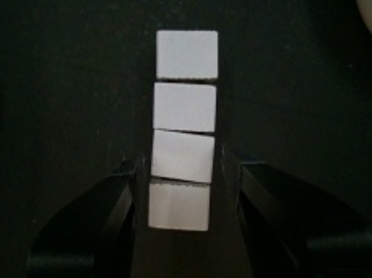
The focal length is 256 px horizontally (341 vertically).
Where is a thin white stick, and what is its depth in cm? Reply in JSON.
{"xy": [184, 127], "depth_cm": 15.4}
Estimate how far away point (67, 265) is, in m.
0.07
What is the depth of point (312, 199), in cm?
8.4
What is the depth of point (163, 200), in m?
0.16
